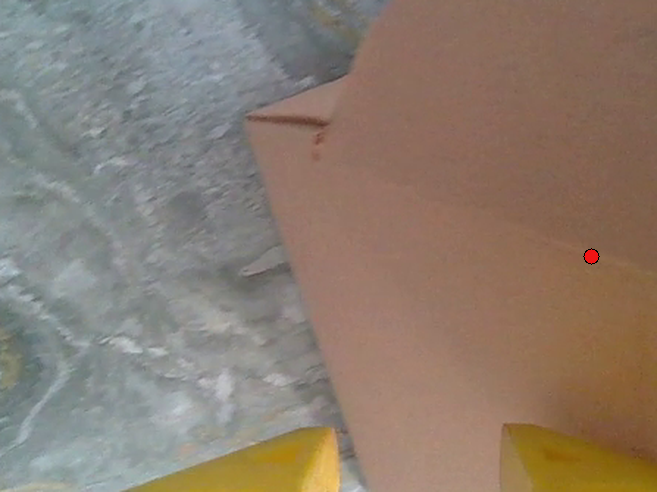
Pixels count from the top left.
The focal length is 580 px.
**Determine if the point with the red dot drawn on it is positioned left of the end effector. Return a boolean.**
False

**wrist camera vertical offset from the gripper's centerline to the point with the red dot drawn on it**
Approximately 42 millimeters up.

